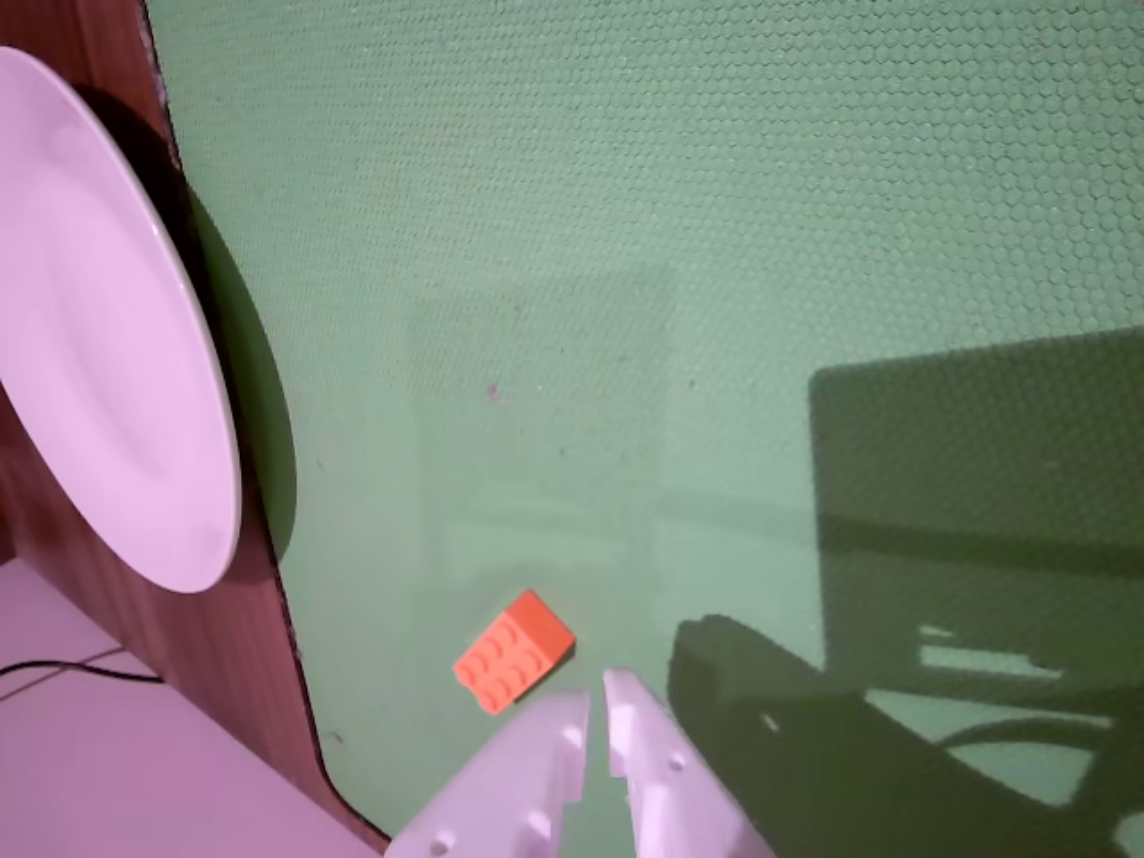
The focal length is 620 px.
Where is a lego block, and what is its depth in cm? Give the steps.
Location: (513, 651)
Edges: (487, 629), (538, 680)
Size in the image = √((538 - 487)² + (680 - 629)²) = 72 px
True size ≈ 1.8 cm
Depth = focal length × true size / size in the image = 620 × 1.8 / 72 = 15.5 cm
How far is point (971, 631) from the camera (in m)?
0.096
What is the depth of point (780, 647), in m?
0.117
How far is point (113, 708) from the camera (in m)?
0.424
